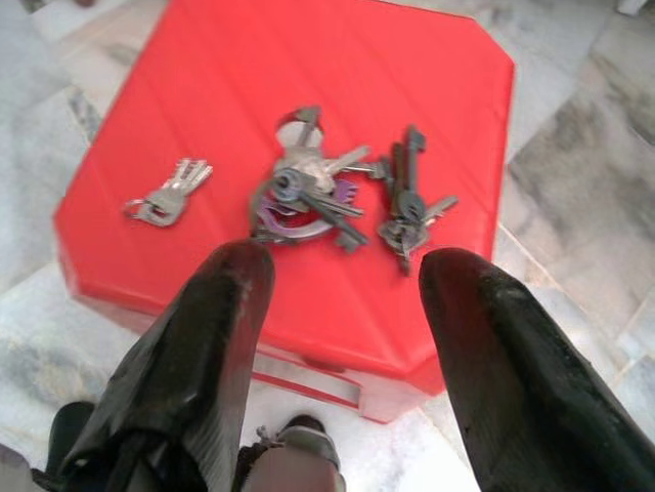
[request] What depth does the camera see the red stool @ 204,93 at? A rough figure will do. Don't use digits.
[reply] twenty-six centimetres
[request] From where the camera is, is the point at 379,109 the more distant one compared to the point at 374,352? True or false?
[reply] true
[request] From the camera's point of view, is the purple tag @ 273,220 more than 50 centimetres away? True or false?
[reply] false
[request] Kindly provide the distance between the red stool @ 204,93 and the purple tag @ 273,220. A rough figure will do. Don't use digits.
[reply] ten centimetres
[request] i need the depth for the point at 524,244
A rough figure will do. Don't use digits.
[reply] seventy centimetres
[request] What depth would a depth sensor at the camera report for the point at 582,85? A rough figure will do. Don't use digits.
[reply] eighty-two centimetres
[request] I'd like the distance from the camera to the point at 286,338. A rough figure will do. Don't use digits.
[reply] twenty-one centimetres
[request] distance from camera to the point at 395,213? A rough figure will do. Don't use digits.
[reply] twenty-two centimetres
